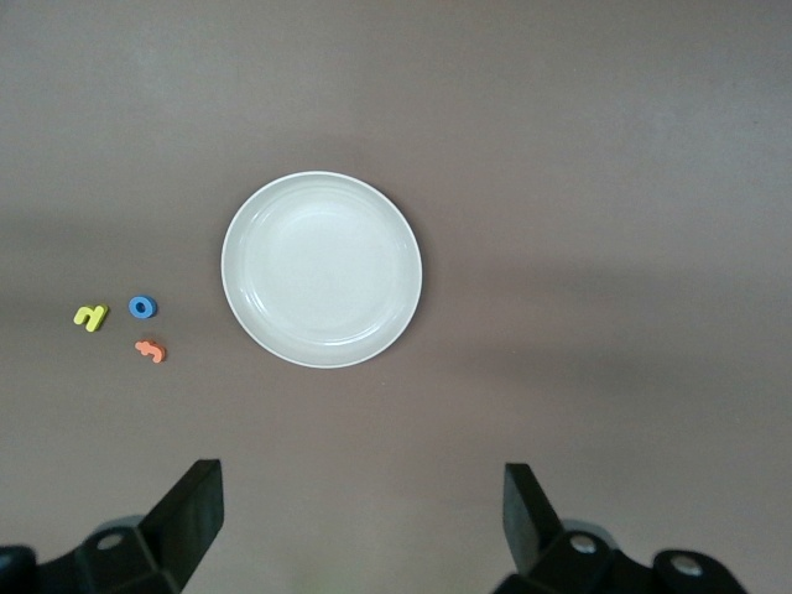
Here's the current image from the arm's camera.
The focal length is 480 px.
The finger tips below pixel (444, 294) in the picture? yes
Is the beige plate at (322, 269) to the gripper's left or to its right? left
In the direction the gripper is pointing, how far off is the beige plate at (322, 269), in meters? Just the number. 0.333
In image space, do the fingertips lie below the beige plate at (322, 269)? yes
